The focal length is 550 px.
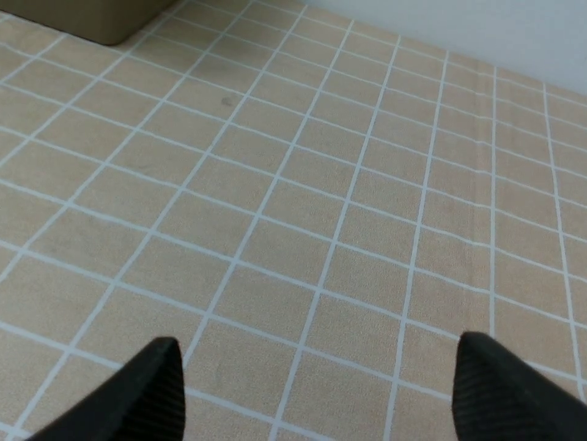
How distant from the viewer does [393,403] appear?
0.26 m

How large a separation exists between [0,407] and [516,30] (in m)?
0.50

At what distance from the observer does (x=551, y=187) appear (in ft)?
1.35

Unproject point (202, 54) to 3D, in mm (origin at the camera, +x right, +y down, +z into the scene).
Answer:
(-73, -132, 446)

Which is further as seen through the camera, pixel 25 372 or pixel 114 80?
pixel 114 80

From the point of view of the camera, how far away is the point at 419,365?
275mm

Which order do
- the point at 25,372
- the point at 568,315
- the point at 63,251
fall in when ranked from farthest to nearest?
the point at 568,315
the point at 63,251
the point at 25,372

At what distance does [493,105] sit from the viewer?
0.48 metres

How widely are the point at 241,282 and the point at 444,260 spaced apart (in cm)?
12.6

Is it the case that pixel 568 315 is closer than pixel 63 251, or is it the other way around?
pixel 63 251

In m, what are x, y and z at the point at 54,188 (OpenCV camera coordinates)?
(-0.133, -0.017, 0.312)

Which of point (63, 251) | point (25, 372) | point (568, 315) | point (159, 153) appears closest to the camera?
point (25, 372)

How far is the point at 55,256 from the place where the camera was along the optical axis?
0.917ft

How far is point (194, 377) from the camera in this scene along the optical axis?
24.7 cm

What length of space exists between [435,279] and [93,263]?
187 mm

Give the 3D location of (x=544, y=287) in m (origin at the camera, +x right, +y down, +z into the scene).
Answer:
(0.151, 0.040, 0.332)

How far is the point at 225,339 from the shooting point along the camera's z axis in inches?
10.41

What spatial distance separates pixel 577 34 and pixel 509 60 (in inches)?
2.38

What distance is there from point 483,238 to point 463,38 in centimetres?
26.2

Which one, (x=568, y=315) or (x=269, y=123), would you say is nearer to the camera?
(x=568, y=315)

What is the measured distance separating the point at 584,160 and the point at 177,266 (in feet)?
1.12

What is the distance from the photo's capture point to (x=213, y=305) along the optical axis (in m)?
0.28

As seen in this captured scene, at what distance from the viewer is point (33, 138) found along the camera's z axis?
0.34 metres
